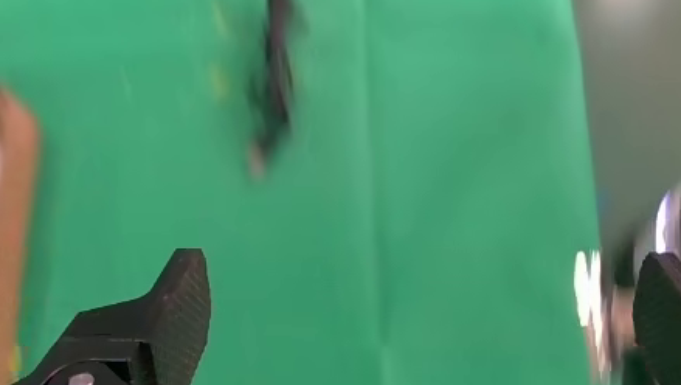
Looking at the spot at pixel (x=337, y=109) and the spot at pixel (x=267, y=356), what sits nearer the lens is the spot at pixel (x=267, y=356).
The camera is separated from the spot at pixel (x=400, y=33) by 557 mm.
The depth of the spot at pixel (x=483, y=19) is 558 mm.
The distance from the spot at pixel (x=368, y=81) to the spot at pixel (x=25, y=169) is 266 mm.
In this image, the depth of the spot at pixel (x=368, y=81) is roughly 538 mm.
